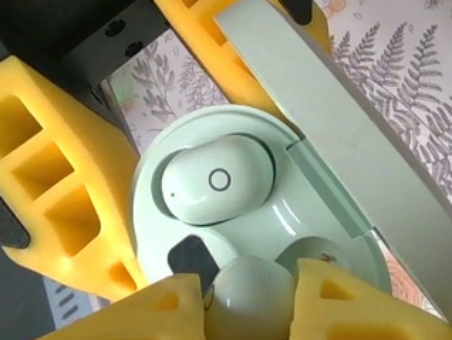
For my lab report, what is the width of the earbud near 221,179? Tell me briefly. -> Something like 1.4cm.
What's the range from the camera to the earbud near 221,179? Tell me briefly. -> The camera is 10.0cm from the earbud near 221,179.
